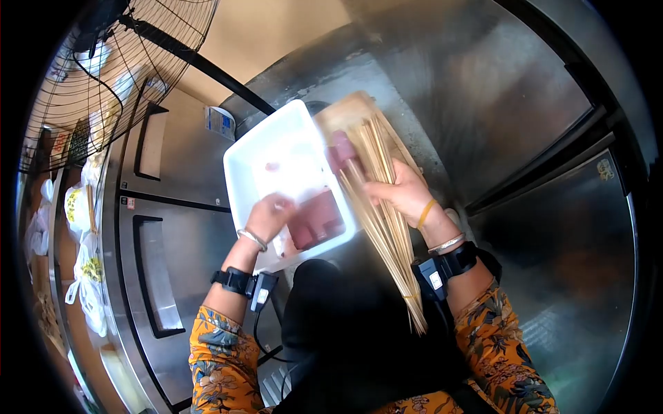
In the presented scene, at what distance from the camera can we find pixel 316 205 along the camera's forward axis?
45.3cm

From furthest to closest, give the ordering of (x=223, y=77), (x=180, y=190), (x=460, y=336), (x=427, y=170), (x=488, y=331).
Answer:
(x=427, y=170)
(x=180, y=190)
(x=223, y=77)
(x=460, y=336)
(x=488, y=331)

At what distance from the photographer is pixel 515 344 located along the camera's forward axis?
0.522 feet

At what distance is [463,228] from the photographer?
715 mm

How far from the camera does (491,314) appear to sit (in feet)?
0.70

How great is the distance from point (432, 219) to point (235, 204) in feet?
1.47

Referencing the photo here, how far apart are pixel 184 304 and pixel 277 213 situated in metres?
0.40

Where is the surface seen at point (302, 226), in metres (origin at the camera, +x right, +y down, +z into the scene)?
(-0.080, 0.031, 0.450)

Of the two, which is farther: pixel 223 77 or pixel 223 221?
pixel 223 221

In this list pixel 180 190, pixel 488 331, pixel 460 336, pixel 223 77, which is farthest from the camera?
pixel 180 190

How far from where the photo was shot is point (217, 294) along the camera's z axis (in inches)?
10.28

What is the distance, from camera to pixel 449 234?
0.25m

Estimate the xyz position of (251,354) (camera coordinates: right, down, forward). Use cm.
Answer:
(-14.4, 23.2, 26.6)

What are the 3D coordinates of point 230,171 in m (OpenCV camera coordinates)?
(-0.296, -0.111, 0.511)

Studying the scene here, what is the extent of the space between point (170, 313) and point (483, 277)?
0.67 meters

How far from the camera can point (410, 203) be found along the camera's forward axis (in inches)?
10.54

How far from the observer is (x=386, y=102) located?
867 mm

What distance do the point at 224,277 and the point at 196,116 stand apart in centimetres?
80.9

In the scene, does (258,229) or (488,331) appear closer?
(488,331)

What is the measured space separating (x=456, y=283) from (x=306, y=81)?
3.915 feet

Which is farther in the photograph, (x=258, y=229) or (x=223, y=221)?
(x=223, y=221)

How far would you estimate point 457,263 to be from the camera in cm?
24.3

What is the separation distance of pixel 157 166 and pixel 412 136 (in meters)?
0.95
